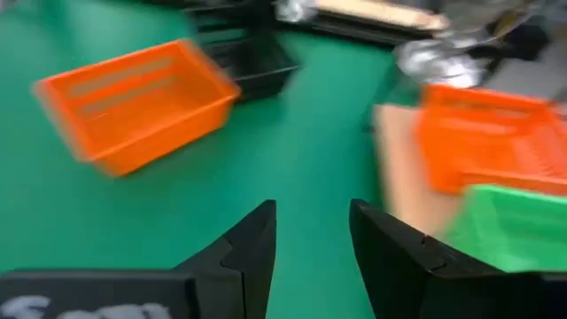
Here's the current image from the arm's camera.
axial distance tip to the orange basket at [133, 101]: 24.5 centimeters
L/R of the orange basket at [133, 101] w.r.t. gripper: left
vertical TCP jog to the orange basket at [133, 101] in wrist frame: 0.4 centimeters up
